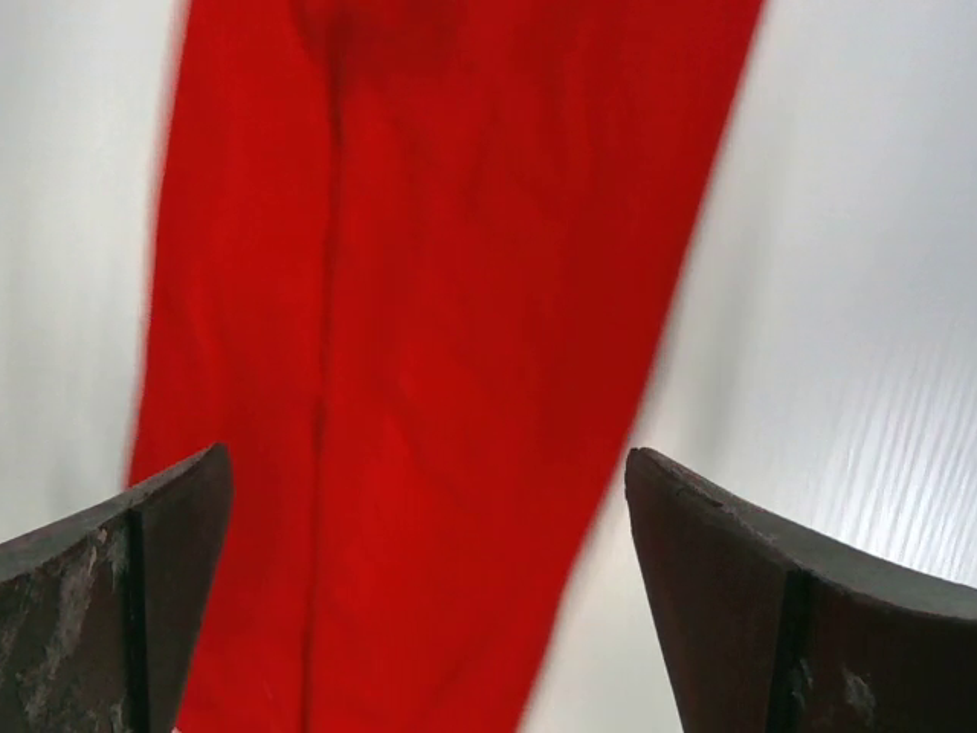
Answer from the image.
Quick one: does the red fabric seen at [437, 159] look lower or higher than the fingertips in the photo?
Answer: higher
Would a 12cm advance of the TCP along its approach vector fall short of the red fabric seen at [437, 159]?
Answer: yes
